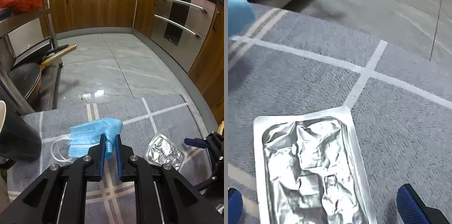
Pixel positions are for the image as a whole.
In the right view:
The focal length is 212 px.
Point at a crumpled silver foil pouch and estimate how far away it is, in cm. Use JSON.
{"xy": [315, 186], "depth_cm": 12.0}
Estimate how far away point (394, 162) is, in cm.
13.2
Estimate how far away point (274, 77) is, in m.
0.165
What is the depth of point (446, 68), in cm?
47.7
